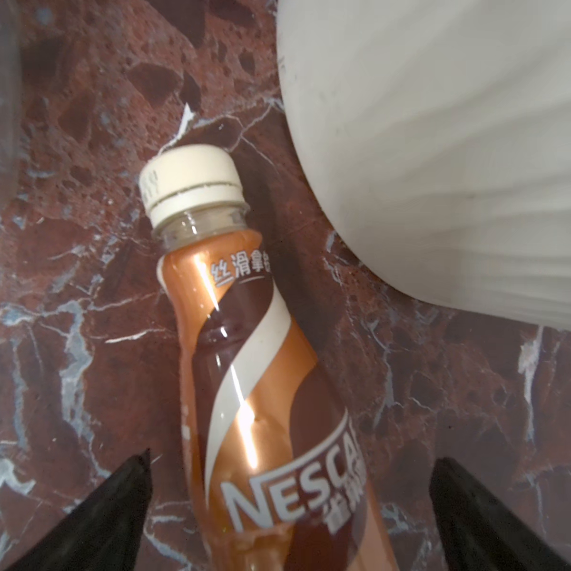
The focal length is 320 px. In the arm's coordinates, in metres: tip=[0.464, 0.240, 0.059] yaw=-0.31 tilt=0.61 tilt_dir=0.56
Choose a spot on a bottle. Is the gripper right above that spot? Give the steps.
Bottle: at (287, 512)
Where the gripper would land: (282, 471)
Offset right in the image ~ -0.003 m
Offset up in the image ~ -0.003 m
Image right, in the arm's axes = (cos(yaw), sin(yaw)) = (cos(-0.31), sin(-0.31)) = (0.952, -0.305)
Image up, in the arm's axes = (-sin(yaw), cos(yaw)) = (0.305, 0.952)
Move = offset right * image right + offset up * image up = -0.003 * (0.952, -0.305) + (-0.003) * (0.305, 0.952) = (-0.004, -0.002) m
Goal = tip + move = (0.464, 0.240) + (-0.004, -0.002) = (0.460, 0.238) m
Length of the move = sqrt((-0.004)**2 + (-0.002)**2) = 0.004 m
Lined up (within 0.02 m)? 0.004 < 0.02, so yes
